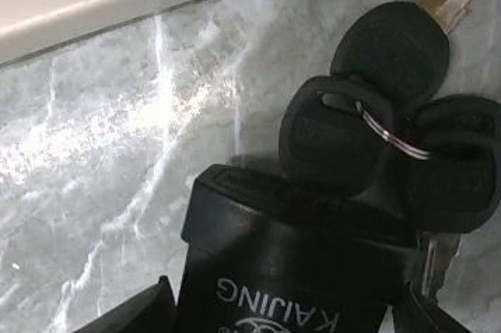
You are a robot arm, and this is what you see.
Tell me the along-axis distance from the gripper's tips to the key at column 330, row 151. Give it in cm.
About 1.5 cm
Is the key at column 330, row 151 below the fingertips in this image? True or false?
False
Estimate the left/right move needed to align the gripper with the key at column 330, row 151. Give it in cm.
1.2 cm to the right
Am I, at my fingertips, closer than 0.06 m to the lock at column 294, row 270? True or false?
True
